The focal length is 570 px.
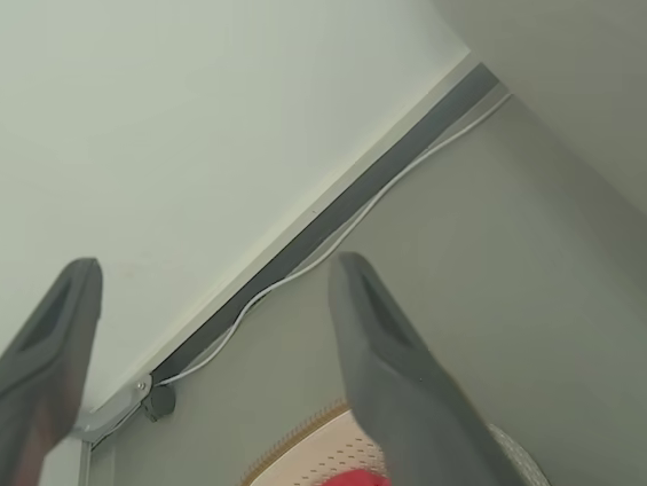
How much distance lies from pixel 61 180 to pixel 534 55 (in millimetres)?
619

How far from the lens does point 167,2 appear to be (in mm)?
627

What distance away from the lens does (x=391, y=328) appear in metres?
0.097

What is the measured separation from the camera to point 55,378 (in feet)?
0.260

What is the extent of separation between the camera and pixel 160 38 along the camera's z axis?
2.133 feet

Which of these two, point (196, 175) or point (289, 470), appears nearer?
point (289, 470)

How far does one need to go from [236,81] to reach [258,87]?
0.102ft

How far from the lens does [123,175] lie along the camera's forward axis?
29.94 inches

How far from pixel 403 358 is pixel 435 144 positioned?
31.09 inches

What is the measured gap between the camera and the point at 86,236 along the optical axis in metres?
0.811

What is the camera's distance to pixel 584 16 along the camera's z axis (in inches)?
11.46

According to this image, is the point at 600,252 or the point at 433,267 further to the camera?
the point at 433,267

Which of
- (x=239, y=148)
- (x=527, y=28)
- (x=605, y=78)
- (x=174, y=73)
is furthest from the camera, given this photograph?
(x=239, y=148)

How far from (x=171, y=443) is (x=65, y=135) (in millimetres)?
575

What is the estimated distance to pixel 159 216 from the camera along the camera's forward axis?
825mm

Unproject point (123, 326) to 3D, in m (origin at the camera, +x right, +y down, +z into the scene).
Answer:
(-0.350, 0.147, 0.958)

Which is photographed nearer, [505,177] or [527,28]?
[527,28]

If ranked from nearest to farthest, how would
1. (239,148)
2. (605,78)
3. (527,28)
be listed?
(605,78) → (527,28) → (239,148)

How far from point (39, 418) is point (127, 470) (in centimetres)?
110.4

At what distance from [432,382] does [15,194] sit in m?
0.789

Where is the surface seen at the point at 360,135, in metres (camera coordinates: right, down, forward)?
(0.050, -0.154, 0.830)

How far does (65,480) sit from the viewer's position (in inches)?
38.66

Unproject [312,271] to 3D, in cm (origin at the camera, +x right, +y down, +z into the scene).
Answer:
(-2.0, 4.4, 91.7)
